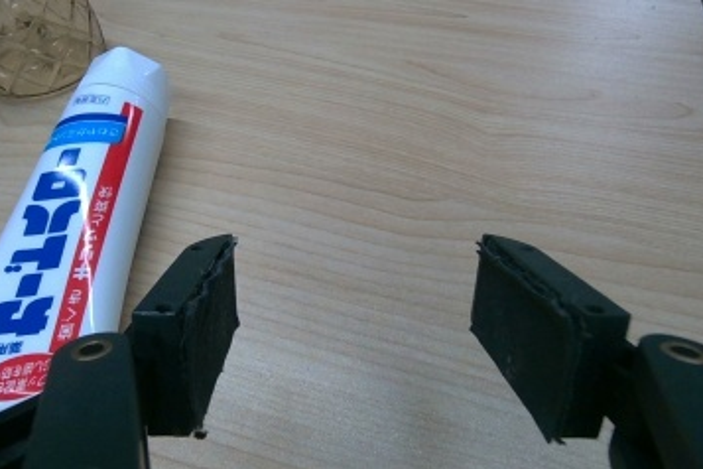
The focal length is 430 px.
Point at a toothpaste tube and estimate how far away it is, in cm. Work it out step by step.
Location: (48, 292)
Endpoints: (4, 229), (123, 290)
Span in pixels = √((123 - 4)² + (290 - 229)²) = 134 px
Physical span ≈ 4.7 cm
Depth = focal length × physical span / span in pixels = 430 × 4.7 / 134 = 15.1 cm
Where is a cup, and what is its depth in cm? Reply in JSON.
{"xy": [28, 44], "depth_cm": 21.4}
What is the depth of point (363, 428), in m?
0.131
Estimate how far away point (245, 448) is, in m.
0.129
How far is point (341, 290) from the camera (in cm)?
15.8
